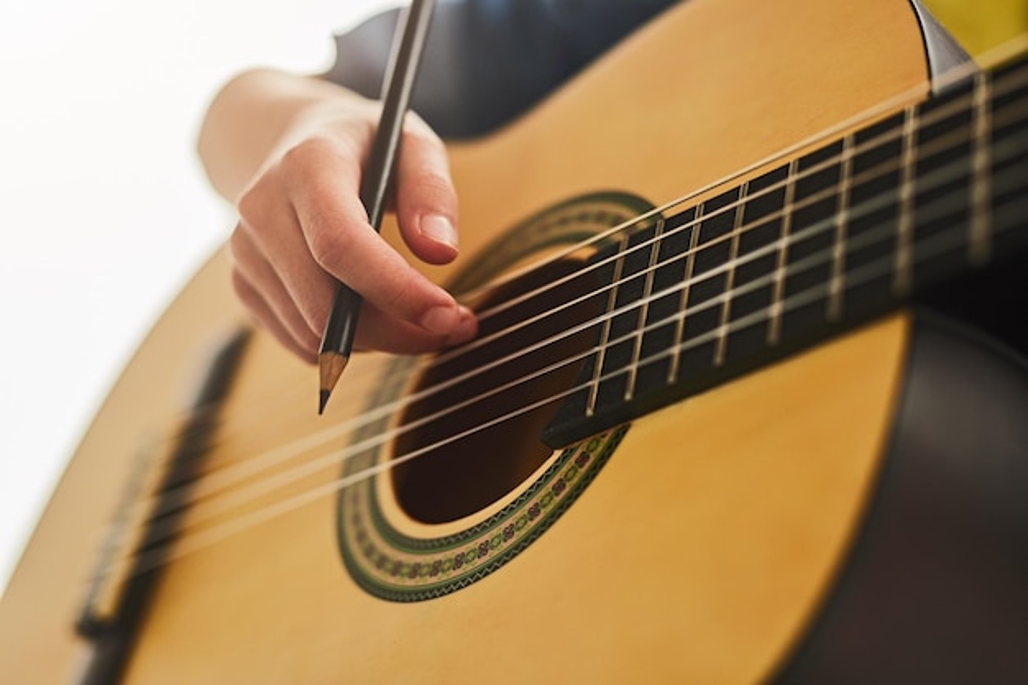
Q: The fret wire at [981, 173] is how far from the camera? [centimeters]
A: 41 centimeters
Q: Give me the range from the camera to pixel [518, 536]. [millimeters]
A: 499 millimeters
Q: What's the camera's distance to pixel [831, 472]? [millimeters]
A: 421 millimeters
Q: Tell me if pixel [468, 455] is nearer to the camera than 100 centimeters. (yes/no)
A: yes
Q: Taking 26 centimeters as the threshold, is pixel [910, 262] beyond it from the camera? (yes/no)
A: yes
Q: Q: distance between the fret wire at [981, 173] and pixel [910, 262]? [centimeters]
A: 3 centimeters
